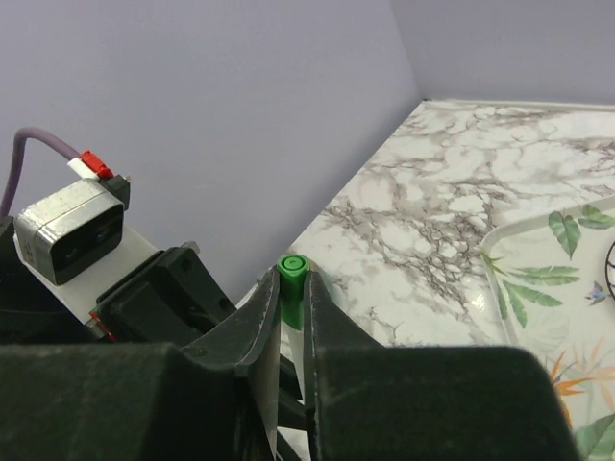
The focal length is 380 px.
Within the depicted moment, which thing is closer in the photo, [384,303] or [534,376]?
[534,376]

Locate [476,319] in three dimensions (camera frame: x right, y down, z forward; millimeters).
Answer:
(217, 113, 490)

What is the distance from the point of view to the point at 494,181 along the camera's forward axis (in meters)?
0.622

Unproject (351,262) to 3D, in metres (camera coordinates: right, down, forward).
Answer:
(0.071, 0.052, 0.658)

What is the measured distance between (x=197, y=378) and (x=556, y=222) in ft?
1.942

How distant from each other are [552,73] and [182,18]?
616 millimetres

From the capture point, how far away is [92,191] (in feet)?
0.600

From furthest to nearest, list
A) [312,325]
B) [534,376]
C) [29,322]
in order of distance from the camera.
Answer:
[29,322], [312,325], [534,376]

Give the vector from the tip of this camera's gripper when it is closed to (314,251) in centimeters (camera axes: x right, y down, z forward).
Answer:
(1.5, 1.6, 57.0)

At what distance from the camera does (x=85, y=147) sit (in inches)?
20.76

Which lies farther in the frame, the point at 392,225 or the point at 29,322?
the point at 392,225

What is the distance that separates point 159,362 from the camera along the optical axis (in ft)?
0.127

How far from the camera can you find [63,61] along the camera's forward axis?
483 millimetres

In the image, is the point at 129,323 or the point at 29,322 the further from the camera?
the point at 29,322

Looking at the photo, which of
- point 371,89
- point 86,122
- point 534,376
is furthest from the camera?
point 371,89

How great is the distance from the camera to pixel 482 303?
0.498 metres

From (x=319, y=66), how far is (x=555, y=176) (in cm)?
44.9

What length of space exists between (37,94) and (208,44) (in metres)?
0.246

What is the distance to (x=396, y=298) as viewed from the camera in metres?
0.568

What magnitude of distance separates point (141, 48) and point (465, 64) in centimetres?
60.0

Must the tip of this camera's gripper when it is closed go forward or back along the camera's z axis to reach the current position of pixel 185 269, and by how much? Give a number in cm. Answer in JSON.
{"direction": "forward", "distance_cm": 7.2}

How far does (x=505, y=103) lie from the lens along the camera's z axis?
73.5 cm

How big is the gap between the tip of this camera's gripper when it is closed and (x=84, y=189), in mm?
116

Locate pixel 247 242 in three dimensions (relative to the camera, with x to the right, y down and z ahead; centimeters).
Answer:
(-12.3, 1.9, 74.1)

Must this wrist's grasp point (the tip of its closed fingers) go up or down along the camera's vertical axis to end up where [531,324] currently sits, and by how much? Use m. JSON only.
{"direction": "down", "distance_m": 0.090}

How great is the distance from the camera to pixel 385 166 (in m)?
0.782

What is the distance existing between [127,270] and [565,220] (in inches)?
21.49
